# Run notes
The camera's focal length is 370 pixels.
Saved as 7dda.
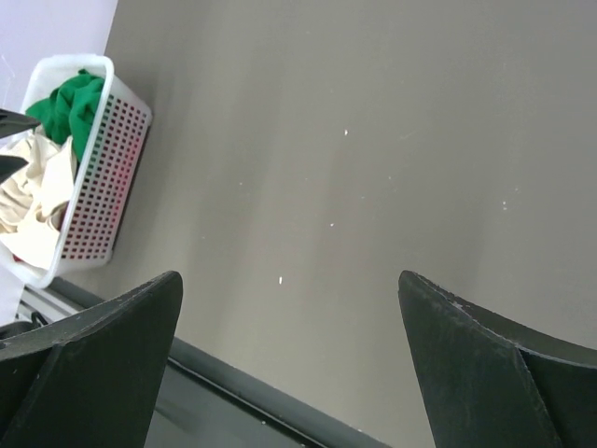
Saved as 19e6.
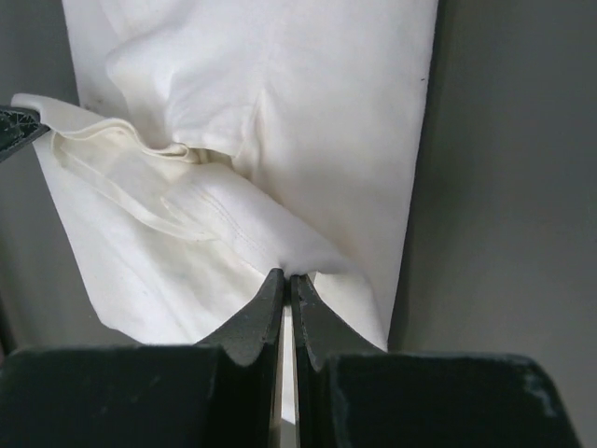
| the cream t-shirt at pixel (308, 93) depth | 17.3 cm |
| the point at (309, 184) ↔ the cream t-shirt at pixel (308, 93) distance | 4.5 cm |
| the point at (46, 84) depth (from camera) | 29.5 cm |
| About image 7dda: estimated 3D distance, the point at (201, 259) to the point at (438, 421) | 43.2 cm |
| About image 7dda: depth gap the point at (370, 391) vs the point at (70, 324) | 27.1 cm |
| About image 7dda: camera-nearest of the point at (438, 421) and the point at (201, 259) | the point at (438, 421) |
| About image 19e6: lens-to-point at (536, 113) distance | 14.2 cm |
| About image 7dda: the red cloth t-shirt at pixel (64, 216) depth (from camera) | 51.4 cm |
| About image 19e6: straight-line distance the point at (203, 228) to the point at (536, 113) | 16.0 cm |
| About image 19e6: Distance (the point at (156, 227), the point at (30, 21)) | 20.8 cm |
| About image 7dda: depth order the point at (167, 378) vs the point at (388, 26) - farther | the point at (167, 378) |
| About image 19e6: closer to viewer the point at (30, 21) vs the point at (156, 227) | the point at (156, 227) |
